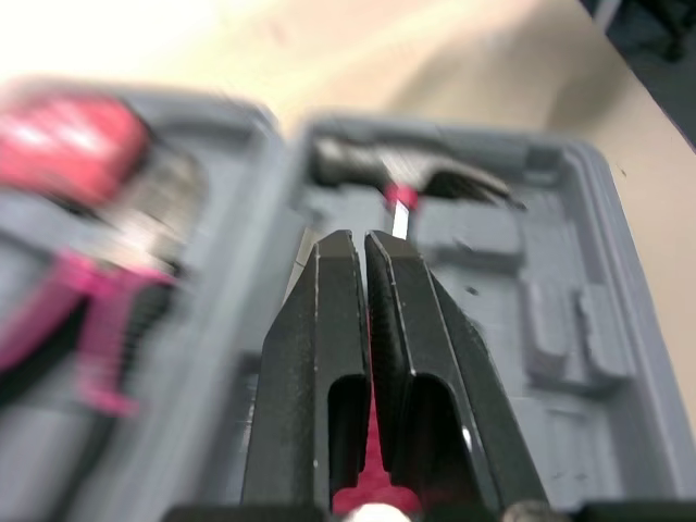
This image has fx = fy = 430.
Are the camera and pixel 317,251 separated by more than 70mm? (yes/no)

Yes.

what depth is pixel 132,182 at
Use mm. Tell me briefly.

Approximately 168mm.

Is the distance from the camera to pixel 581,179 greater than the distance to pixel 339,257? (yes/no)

Yes.

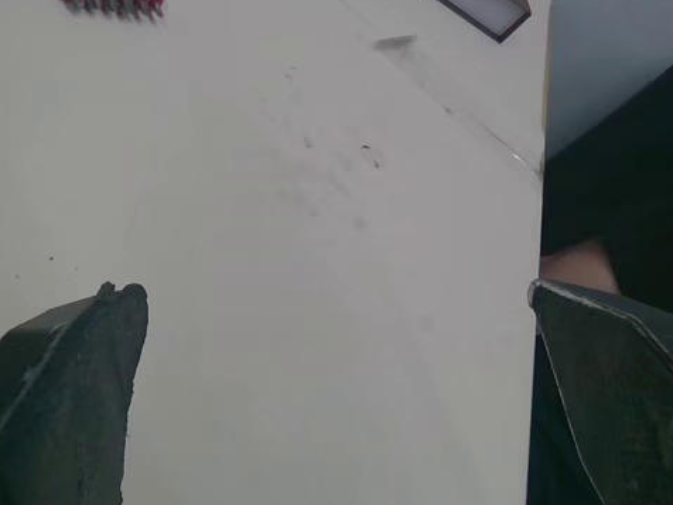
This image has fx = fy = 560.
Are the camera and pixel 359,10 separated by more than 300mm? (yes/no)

Yes.

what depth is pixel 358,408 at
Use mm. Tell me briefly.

Approximately 209mm.

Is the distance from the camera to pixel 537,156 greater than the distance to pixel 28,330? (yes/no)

Yes.

